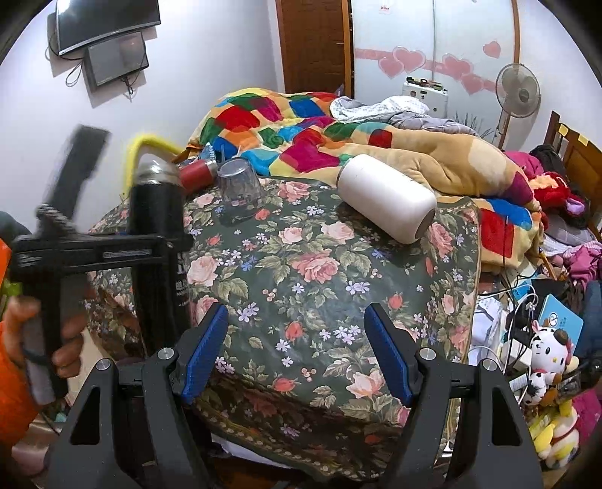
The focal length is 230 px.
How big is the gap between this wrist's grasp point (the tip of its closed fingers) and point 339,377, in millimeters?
136

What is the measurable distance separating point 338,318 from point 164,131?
1.667m

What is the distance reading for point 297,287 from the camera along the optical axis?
288 mm

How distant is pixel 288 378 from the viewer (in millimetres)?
218

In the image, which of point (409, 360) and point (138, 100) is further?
point (138, 100)

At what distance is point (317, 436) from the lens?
0.766 feet

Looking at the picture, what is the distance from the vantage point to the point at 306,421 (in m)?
0.243

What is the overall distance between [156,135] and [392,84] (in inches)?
75.94

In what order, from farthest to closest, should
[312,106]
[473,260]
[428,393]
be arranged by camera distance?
1. [312,106]
2. [473,260]
3. [428,393]

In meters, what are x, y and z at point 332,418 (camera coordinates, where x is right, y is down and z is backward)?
(0.044, 0.196, -0.214)

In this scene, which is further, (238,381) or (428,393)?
(238,381)

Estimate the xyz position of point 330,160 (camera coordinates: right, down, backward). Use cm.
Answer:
(11.1, -26.6, -65.5)

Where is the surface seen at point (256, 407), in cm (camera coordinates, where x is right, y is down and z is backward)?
(-5.5, 23.8, -28.8)

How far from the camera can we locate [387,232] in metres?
0.302

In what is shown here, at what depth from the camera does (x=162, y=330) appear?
185mm

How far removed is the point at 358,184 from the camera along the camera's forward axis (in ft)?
1.000

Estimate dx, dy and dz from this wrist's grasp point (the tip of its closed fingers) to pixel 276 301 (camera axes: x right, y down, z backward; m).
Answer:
(-0.022, 0.027, -0.150)

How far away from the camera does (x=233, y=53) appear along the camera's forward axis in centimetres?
157.2

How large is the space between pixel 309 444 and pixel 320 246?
0.955 feet

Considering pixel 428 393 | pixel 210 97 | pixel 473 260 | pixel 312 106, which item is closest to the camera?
pixel 428 393

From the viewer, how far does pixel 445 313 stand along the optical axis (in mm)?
281

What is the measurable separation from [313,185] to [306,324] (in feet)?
0.850

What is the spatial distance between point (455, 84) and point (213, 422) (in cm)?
244.0

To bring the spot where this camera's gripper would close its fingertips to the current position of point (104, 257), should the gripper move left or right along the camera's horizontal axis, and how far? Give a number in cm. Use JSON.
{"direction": "left", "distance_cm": 11.4}

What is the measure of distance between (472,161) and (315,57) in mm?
2516

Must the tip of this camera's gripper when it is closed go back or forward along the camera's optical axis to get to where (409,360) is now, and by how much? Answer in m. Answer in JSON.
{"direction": "back", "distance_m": 0.058}

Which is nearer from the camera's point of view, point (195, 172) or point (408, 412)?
point (408, 412)
